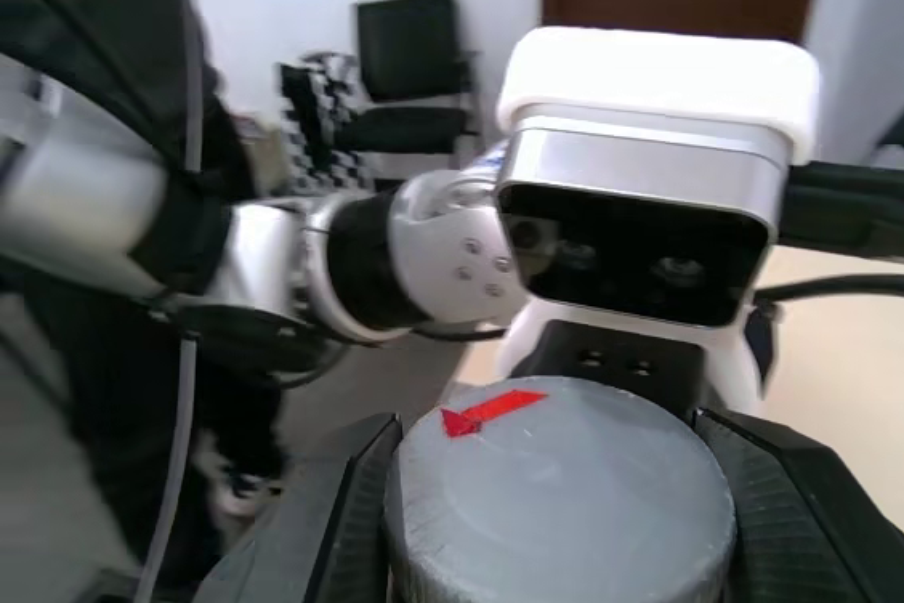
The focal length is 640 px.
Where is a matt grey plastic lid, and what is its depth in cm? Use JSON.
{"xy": [556, 504], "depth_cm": 8.1}
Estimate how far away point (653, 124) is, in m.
0.093
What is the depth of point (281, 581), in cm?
6.1
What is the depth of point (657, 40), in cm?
9.5
